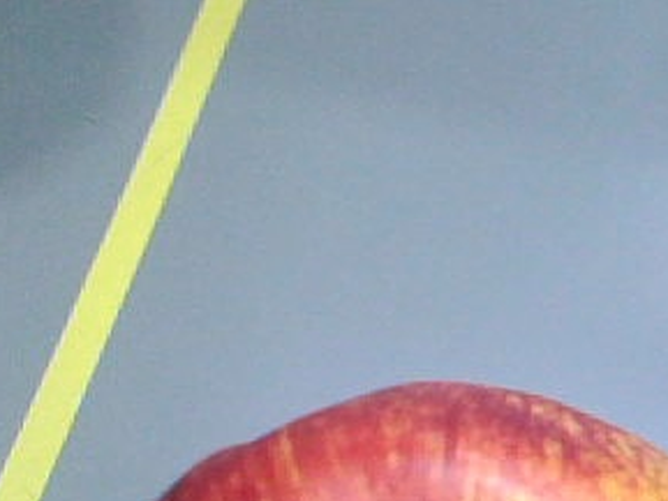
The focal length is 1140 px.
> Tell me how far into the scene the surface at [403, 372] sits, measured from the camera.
1.26 metres
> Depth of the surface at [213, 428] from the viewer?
1.28 metres
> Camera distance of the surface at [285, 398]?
1.28 metres
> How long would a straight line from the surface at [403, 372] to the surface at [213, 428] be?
0.22 metres
